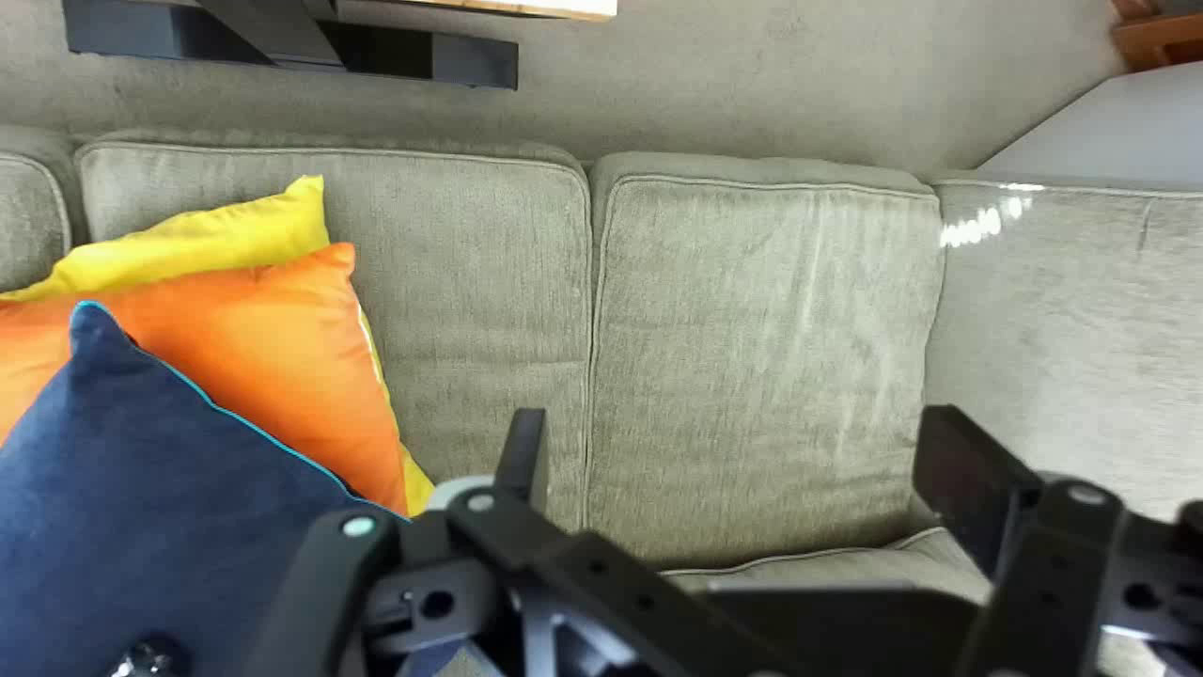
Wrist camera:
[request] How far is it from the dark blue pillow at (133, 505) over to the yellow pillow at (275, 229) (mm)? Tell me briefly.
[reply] Around 313 mm.
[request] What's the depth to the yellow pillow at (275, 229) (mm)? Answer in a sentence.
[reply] The camera is 711 mm from the yellow pillow at (275, 229).
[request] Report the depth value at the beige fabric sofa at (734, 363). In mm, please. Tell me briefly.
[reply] About 953 mm from the camera.
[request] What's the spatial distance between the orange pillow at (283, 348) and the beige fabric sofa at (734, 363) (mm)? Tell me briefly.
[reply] Roughly 572 mm in a straight line.
